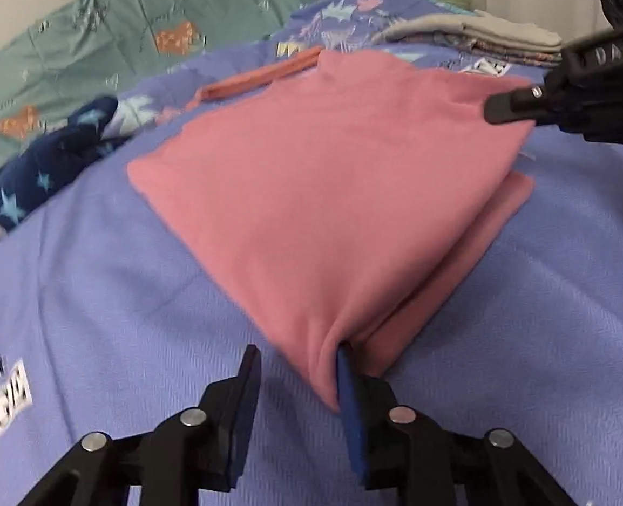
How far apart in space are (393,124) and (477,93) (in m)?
0.06

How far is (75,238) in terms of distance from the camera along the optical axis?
0.23 metres

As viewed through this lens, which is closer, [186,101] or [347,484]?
[347,484]

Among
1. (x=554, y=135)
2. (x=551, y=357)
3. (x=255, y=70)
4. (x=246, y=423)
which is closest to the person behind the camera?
(x=246, y=423)

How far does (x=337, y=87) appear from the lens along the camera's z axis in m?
0.25

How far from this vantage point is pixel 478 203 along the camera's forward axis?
14.1cm

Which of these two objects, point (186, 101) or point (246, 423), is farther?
point (186, 101)

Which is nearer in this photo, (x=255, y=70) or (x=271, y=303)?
(x=271, y=303)

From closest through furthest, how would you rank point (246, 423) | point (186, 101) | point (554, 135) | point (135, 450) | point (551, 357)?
point (135, 450)
point (246, 423)
point (551, 357)
point (554, 135)
point (186, 101)

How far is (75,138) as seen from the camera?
337mm

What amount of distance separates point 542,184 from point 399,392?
182 millimetres

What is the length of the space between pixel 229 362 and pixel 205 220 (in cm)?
8.2

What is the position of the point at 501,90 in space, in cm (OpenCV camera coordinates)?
(11.1, -9.7, 15.5)

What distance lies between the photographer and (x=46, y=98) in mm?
703

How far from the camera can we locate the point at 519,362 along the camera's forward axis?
4.46 inches

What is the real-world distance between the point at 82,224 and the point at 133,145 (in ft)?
0.47

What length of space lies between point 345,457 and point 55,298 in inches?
8.53

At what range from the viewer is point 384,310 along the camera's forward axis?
0.425ft

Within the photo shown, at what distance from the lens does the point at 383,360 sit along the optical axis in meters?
0.12

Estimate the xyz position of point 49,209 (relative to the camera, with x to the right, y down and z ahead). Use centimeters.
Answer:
(-29.1, -5.4, 28.6)

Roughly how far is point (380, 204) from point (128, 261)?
0.525 feet

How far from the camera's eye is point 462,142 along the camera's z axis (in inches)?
6.40

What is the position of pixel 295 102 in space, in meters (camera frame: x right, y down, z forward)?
(-0.012, -0.123, 0.252)
